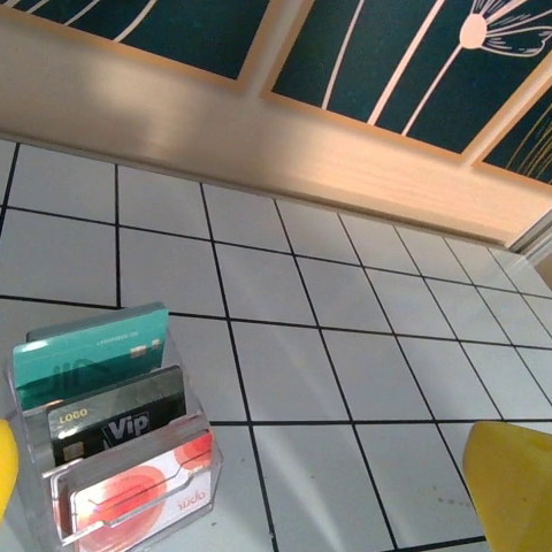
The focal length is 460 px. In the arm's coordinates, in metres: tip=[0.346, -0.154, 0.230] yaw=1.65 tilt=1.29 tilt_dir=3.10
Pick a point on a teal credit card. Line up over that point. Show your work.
Teal credit card: at (67, 361)
Where the gripper would land: below the picture
Gap right in the picture ≈ -0.039 m
Gap up in the picture ≈ 0.110 m
Picture right, in the arm's axes = (cos(yaw), sin(yaw)) = (cos(1.65), sin(1.65)) = (-0.079, 0.997)
Picture up, in the arm's axes = (-sin(yaw), cos(yaw)) = (-0.997, -0.079)
Move = gap right × picture right + gap up × picture up = -0.039 × (-0.079, 0.997) + 0.110 × (-0.997, -0.079) = (-0.107, -0.048) m
New position = tip + move = (0.346, -0.154) + (-0.107, -0.048) = (0.239, -0.202) m
Distance to move = √((-0.107)² + (-0.048)²) = 0.117 m
Lined up already (within 0.02 m)? 0.117 ≥ 0.02, so no
